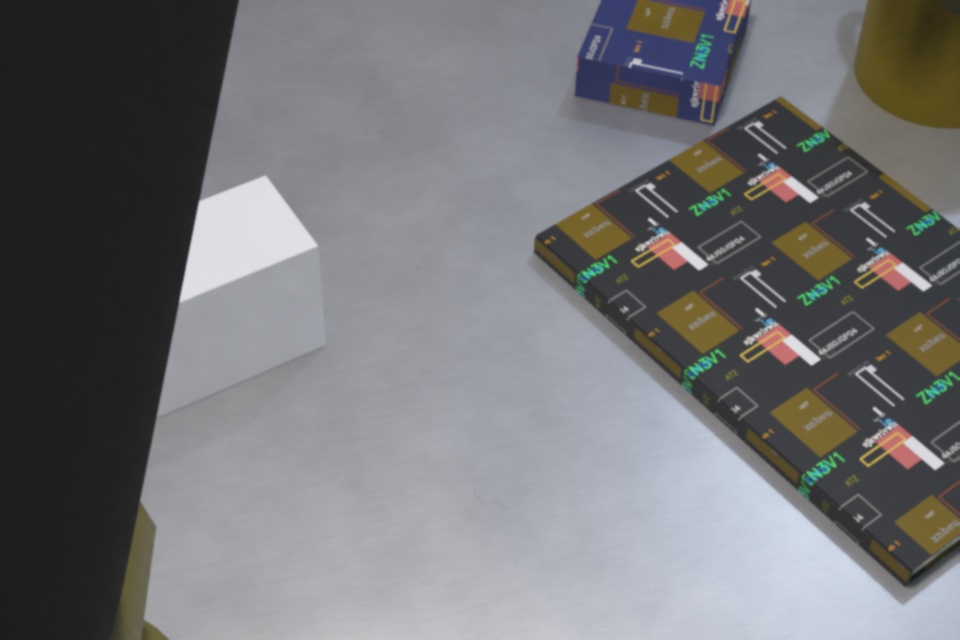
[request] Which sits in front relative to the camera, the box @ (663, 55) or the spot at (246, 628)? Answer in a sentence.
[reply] Pretty sure it's the spot at (246, 628).
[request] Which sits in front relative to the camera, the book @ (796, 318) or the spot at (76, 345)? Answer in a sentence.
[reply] Pretty sure it's the spot at (76, 345).
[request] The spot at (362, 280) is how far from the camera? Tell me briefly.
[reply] Roughly 85.8cm from the viewpoint.
